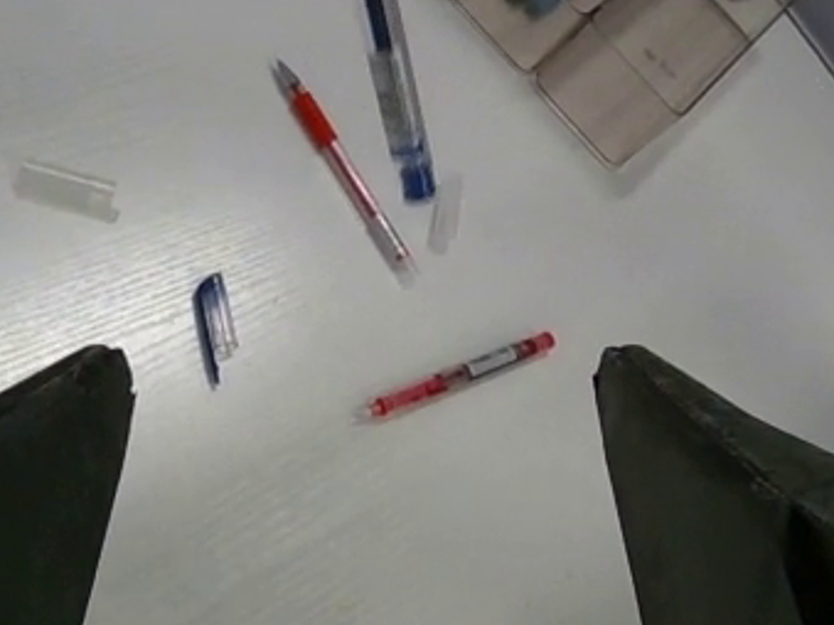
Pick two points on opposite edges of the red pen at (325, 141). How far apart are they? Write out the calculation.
True span ≈ 12.9 cm
Edge pixels: (275, 61), (410, 273)
Span in pixels = sqrt((410 - 275)^2 + (273 - 61)^2) = 251 px
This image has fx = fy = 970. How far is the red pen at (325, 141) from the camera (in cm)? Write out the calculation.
Depth = focal length * true span / span in pixels = 970 * 12.9 / 251 = 49.9 cm
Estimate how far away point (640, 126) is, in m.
0.610
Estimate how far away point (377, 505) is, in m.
0.414
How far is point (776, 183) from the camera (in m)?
0.653
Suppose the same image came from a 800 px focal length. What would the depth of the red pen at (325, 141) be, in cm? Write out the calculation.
Depth = focal length * true span / span in pixels = 800 * 12.9 / 251 = 41.1 cm
